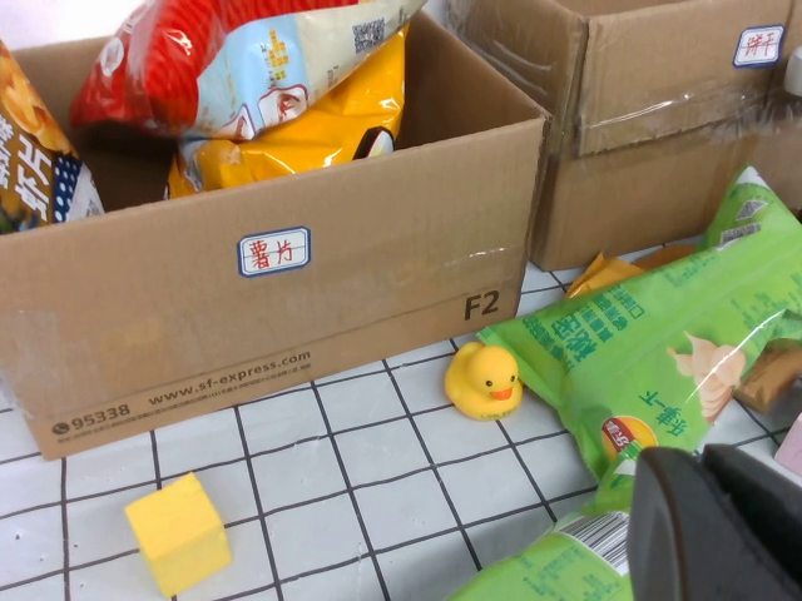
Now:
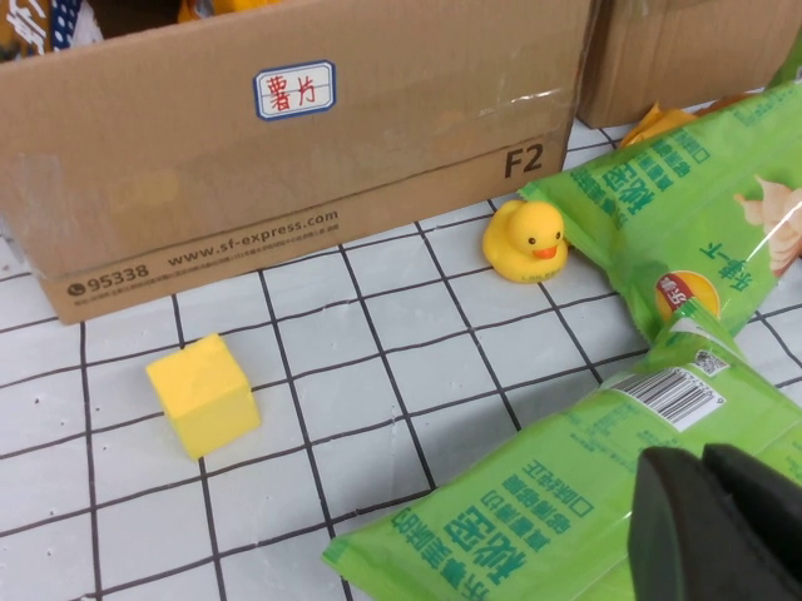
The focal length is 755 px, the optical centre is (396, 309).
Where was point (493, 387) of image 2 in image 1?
[454, 524]
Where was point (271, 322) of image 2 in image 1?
[244, 458]
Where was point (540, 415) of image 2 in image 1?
[497, 553]
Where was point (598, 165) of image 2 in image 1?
[547, 315]
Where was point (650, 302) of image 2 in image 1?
[598, 442]
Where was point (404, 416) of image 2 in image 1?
[369, 553]
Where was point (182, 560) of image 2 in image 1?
out of view
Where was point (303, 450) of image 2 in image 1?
[273, 588]
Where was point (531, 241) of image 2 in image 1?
[489, 383]
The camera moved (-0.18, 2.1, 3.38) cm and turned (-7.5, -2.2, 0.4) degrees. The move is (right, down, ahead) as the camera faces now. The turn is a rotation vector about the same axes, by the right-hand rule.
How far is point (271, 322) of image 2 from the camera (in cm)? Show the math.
In image 1: (244, 458)
Lens distortion: small
Without the rotation = (244, 458) rotated by (7.5, 2.2, -0.4) degrees = (277, 358)
Shift in y = 358 − 322 = 36 px
Pixels from centre = 358 − 309 = 49 px
Depth = (focal length × move down − pixels from centre × move ahead) / shift = (755 × 2.1 − 49 × 3.38) / 36 = (1585.5 − 165.62) / 36 = 1419.88 / 36 = 39.4 cm
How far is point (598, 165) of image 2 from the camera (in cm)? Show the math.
In image 1: (547, 315)
Lens distortion: small
Without the rotation = (547, 315) rotated by (7.5, 2.2, -0.4) degrees = (578, 214)
Shift in y = 214 − 165 = 49 px
Pixels from centre = 214 − 309 = -95 px
Depth = (focal length × move down − pixels from centre × move ahead) / shift = (755 × 2.1 − (-95) × 3.38) / 49 = (1585.5 − (-321.1)) / 49 = 1906.6 / 49 = 38.9 cm
